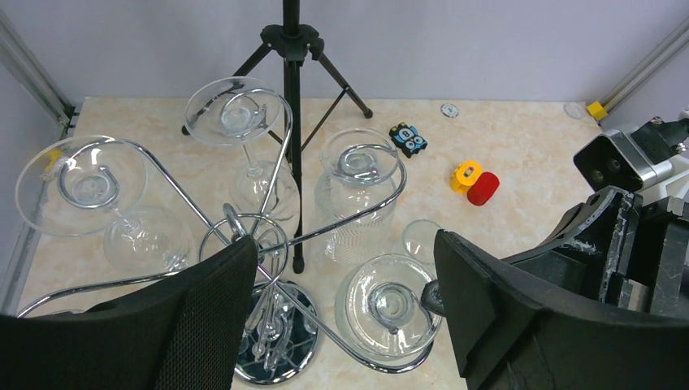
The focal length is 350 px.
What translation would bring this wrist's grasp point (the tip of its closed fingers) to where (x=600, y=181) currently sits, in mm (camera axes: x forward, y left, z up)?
(89, -172, 29)

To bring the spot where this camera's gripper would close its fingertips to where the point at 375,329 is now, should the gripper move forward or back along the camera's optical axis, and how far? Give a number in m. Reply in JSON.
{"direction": "forward", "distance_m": 0.051}

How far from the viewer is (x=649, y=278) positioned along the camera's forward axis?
0.167 meters

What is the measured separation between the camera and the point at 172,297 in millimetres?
80

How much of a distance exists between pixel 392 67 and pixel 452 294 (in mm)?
647

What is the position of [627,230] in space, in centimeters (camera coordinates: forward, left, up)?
(18.1, -14.5, -1.8)

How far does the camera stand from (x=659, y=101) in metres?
0.755

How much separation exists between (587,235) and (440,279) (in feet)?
0.337

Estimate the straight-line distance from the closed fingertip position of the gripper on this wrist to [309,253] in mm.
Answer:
429

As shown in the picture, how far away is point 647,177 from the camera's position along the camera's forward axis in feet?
0.671

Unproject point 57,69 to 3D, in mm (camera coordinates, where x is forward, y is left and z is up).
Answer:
(602, 509, 218)

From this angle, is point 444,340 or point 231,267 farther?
point 444,340

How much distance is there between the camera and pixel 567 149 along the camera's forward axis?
30.40 inches

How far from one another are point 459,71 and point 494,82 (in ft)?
0.318

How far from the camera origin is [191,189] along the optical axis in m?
0.592

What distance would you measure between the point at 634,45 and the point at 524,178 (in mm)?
364

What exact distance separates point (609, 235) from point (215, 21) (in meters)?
0.607

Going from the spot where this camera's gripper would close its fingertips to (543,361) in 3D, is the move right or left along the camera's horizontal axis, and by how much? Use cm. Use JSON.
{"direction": "right", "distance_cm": 3.7}

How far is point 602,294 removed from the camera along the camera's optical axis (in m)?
0.170

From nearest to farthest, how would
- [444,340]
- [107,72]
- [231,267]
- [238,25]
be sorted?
[231,267] → [444,340] → [238,25] → [107,72]

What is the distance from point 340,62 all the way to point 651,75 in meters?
0.684

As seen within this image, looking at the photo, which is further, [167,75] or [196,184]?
[167,75]

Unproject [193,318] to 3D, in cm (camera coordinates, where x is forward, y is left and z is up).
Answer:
(8.5, 3.8, -3.0)

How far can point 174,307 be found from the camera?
0.076 meters

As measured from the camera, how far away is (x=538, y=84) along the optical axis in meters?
0.793

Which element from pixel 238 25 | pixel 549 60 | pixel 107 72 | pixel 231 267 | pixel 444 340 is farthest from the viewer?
pixel 549 60

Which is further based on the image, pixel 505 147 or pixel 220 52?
pixel 505 147
